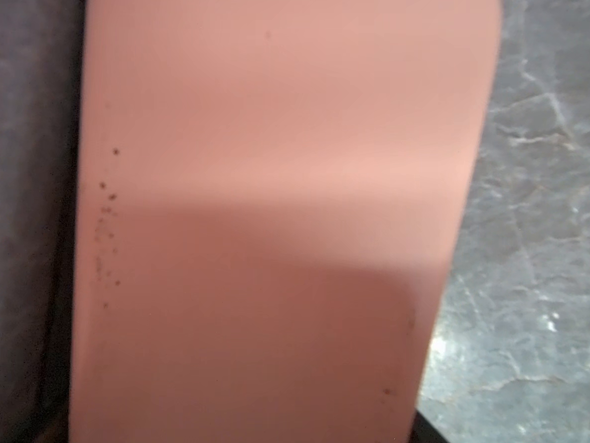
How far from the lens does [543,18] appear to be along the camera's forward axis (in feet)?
0.294

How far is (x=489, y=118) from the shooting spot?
93mm

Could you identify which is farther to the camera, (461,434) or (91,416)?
(461,434)

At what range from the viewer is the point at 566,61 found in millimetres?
93

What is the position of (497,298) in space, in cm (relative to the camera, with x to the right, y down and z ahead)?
(5.3, 1.9, 10.5)

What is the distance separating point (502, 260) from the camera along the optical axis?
0.338 feet

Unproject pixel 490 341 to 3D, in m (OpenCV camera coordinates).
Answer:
(0.052, 0.031, 0.108)

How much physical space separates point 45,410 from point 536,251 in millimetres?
129

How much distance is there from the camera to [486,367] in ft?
0.361

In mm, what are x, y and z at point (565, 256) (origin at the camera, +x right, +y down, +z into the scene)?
(69, 8, 105)

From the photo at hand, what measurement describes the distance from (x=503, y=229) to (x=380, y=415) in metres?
0.058

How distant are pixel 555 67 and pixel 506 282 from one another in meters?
0.052

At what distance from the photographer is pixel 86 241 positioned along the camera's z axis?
0.053 m

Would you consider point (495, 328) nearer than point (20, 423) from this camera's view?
No

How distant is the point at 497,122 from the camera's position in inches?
3.69

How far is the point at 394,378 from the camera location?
0.069m

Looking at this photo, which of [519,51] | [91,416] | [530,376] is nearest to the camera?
[91,416]

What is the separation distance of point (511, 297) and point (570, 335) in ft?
0.066

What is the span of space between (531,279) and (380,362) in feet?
0.200

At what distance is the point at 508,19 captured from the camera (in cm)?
8.8

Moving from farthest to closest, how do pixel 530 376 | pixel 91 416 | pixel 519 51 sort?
pixel 530 376 > pixel 519 51 > pixel 91 416
